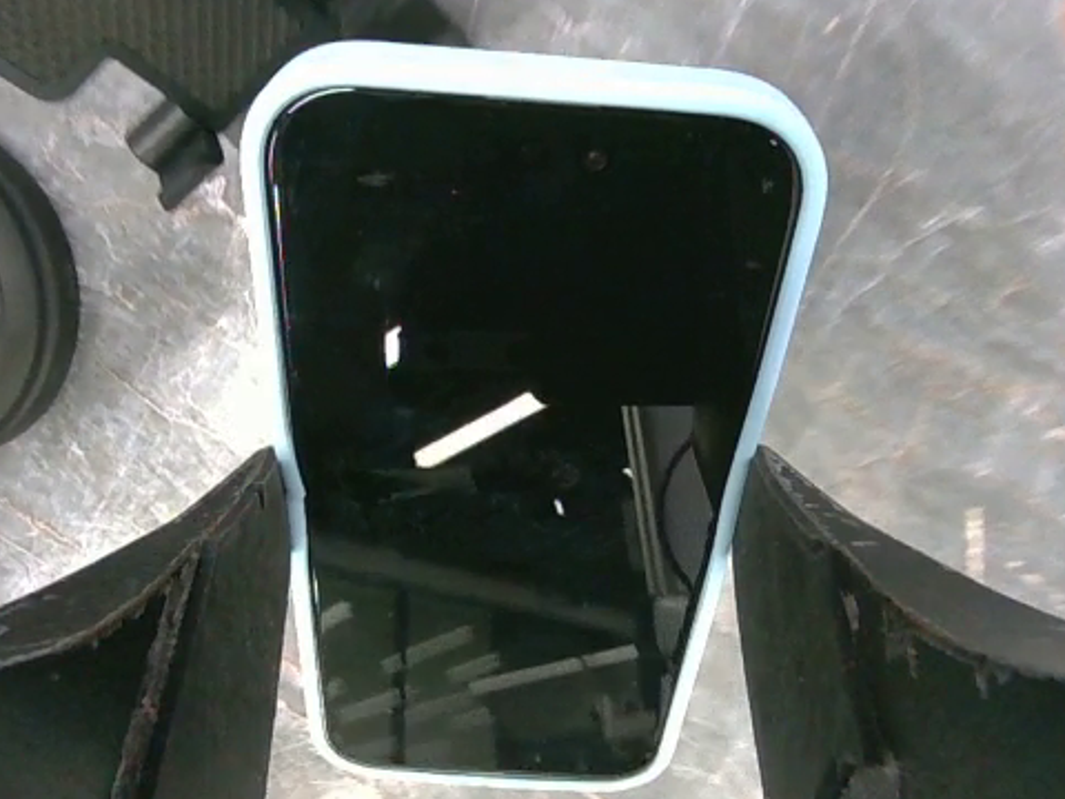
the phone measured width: 73 millimeters
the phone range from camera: 118 millimeters
